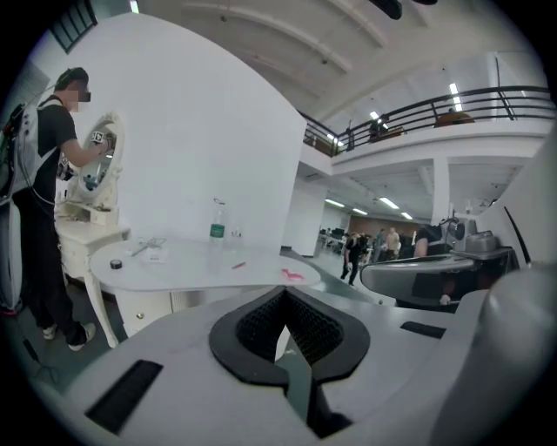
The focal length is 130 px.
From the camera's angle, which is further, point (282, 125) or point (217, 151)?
point (282, 125)

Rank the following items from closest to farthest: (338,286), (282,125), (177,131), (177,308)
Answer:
(177,308), (177,131), (282,125), (338,286)

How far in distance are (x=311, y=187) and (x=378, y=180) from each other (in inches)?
74.52

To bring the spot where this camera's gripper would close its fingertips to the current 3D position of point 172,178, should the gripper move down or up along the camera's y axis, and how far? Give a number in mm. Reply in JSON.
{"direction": "up", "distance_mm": 289}

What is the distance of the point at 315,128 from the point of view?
2.641 m

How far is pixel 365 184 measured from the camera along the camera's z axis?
3.388 meters

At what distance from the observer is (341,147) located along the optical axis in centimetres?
301.3

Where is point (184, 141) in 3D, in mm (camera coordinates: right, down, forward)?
(-526, -444, 553)

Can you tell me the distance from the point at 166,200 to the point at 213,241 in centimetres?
33.7

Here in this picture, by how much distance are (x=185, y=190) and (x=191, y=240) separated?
10.76 inches

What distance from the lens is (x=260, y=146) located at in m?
0.755

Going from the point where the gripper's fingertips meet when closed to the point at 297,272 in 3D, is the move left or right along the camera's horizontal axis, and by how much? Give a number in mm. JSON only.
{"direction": "right", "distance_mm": 73}

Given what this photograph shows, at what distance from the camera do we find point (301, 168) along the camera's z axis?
2862mm

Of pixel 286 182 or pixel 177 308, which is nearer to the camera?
pixel 177 308

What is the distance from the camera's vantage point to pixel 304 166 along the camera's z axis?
272.0 cm

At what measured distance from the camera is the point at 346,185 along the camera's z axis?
11.427ft

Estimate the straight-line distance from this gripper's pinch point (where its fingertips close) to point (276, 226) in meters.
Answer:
0.745

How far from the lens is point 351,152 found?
239.7cm

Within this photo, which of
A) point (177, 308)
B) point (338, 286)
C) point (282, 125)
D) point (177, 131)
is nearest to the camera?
point (177, 308)

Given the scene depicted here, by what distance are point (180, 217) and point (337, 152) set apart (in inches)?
139.05

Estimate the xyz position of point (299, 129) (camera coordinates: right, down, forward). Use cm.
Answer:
(14.4, -71.7, 87.8)

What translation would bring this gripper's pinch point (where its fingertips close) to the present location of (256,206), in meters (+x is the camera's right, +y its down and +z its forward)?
(-0.156, -0.151, 0.670)

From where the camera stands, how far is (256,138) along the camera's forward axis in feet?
2.411

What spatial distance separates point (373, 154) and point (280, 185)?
7.727ft

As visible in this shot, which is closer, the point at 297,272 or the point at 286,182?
the point at 297,272

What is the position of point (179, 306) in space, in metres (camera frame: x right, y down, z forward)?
(-0.430, 0.353, 0.423)

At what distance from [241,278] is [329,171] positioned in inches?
121.21
